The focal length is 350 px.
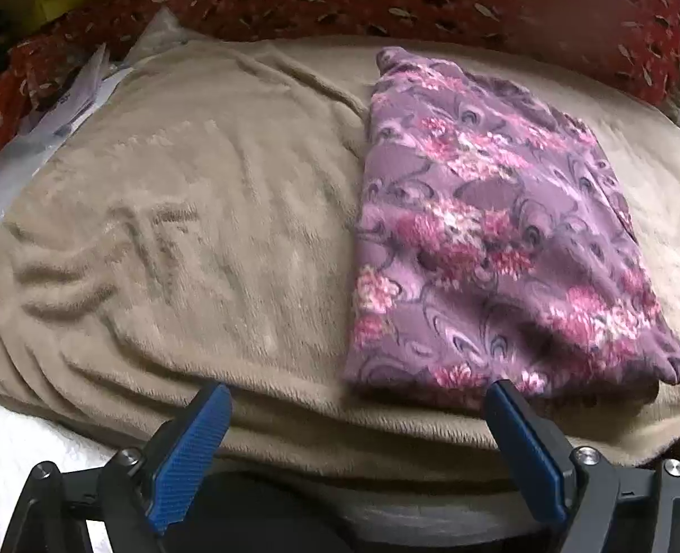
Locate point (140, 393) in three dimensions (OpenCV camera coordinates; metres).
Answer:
(-0.125, 0.071, 0.182)

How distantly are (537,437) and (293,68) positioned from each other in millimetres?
426

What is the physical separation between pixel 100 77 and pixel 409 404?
0.79m

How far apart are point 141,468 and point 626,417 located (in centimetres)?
27.7

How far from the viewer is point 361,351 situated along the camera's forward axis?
15.9cm

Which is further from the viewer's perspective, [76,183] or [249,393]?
[76,183]

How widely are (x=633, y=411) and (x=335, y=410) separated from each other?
0.22m

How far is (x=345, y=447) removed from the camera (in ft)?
0.58

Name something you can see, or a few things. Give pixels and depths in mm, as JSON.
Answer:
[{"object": "beige fleece blanket", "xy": [194, 213], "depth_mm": 235}]

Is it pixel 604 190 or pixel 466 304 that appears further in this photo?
pixel 604 190

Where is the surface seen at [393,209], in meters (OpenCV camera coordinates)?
(0.030, -0.038, 0.191)

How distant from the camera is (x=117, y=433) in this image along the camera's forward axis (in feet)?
0.60

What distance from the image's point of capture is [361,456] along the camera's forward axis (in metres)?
0.17

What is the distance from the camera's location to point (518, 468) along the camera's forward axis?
0.08 meters

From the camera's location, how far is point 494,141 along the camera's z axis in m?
0.24

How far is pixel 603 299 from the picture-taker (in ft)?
0.52

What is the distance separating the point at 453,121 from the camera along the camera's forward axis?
25.4 cm

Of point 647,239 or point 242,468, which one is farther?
point 647,239
